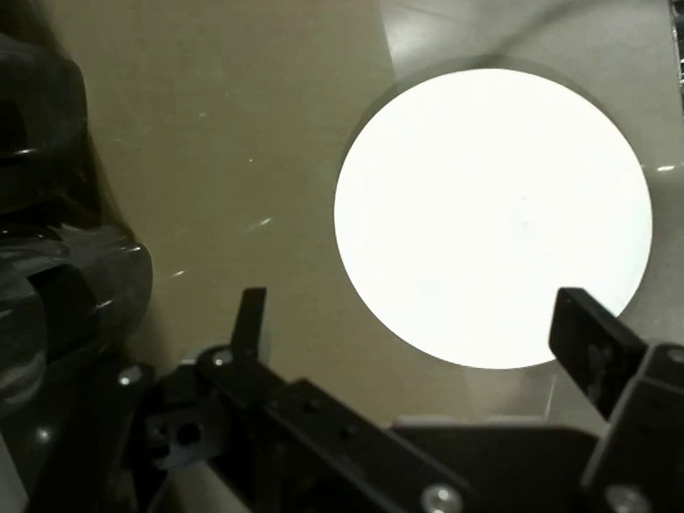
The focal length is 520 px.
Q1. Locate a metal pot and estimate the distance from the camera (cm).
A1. Not found.

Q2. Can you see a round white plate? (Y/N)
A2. Y.

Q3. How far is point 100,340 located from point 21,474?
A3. Roughly 19.9 cm.

